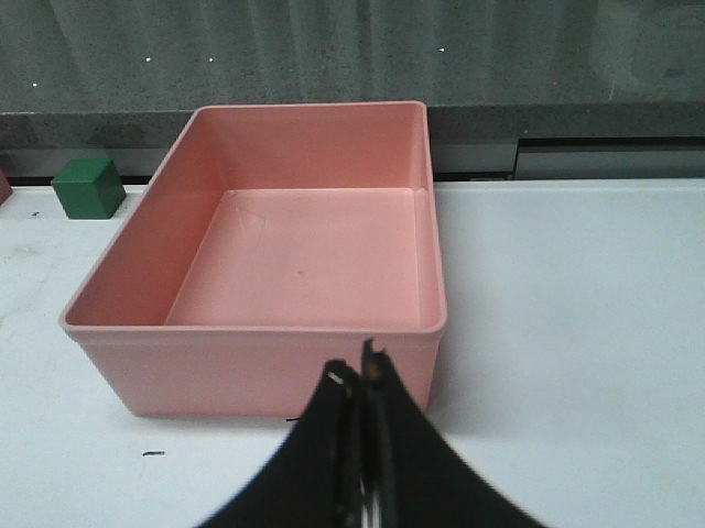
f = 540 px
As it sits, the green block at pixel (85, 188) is 2.0 inches tall.
